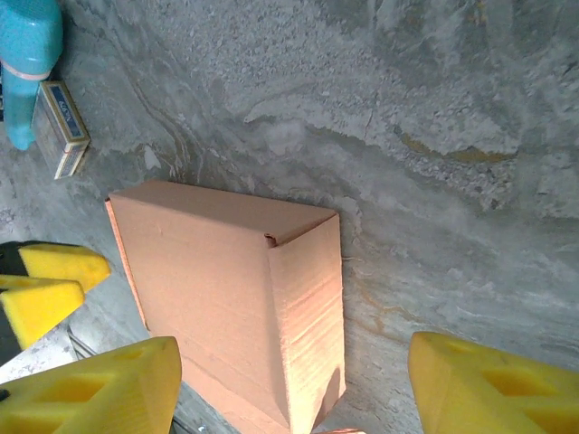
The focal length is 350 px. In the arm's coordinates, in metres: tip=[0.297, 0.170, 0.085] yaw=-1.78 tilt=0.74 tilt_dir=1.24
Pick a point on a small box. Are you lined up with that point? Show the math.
Small box: at (61, 135)
Spot straight below the gripper: (409, 257)
Error right in the image ~ -0.311 m
Error up in the image ~ 0.030 m
Image right, in the arm's axes = (cos(yaw), sin(yaw)) = (cos(-1.78), sin(-1.78)) = (-0.208, -0.978)
Image up, in the arm's axes = (-sin(yaw), cos(yaw)) = (0.978, -0.208)
Move = error right * image right + error up * image up = -0.311 * (-0.208, -0.978) + 0.030 * (0.978, -0.208) = (0.094, 0.298) m
New position = tip + move = (0.297, 0.170) + (0.094, 0.298) = (0.391, 0.468) m
Distance to move = sqrt(0.094**2 + 0.298**2) = 0.312 m
Lined up (within 0.02 m)? 0.312 >= 0.02, so no
